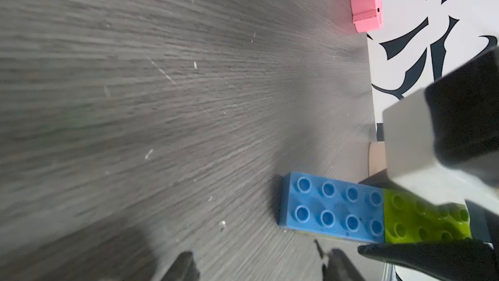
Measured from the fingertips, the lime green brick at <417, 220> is 11.5 centimetres away.
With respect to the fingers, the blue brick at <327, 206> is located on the right.
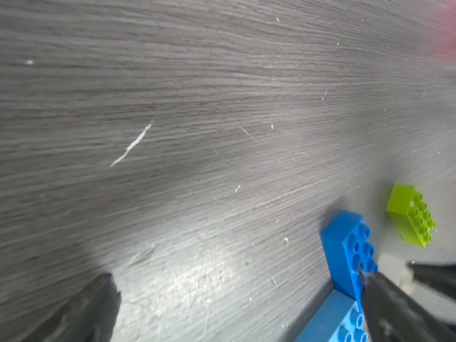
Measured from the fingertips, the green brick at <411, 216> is 21.4 centimetres away.
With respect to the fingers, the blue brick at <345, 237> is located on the right.
